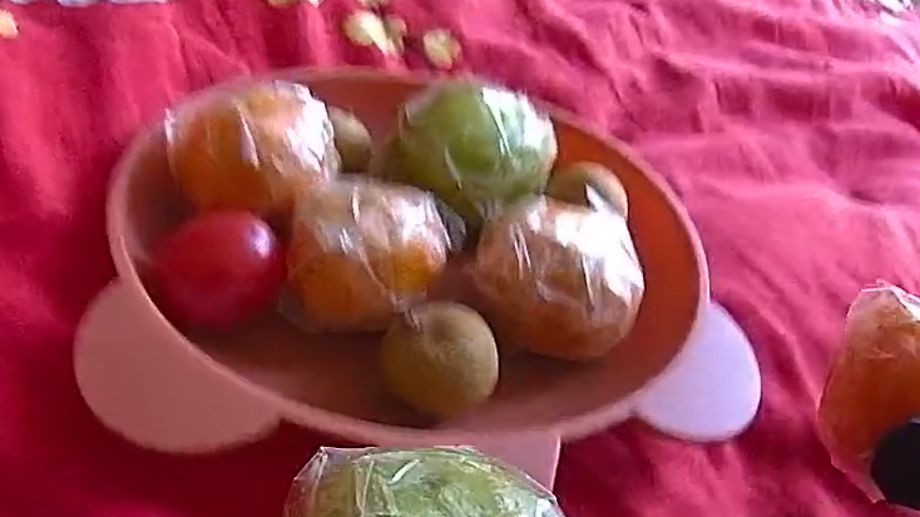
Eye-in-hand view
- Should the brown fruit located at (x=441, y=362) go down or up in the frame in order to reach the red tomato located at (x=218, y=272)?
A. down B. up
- B
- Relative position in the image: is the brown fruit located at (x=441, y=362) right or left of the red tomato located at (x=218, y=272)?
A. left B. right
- B
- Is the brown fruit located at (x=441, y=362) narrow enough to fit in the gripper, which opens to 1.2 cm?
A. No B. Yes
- A
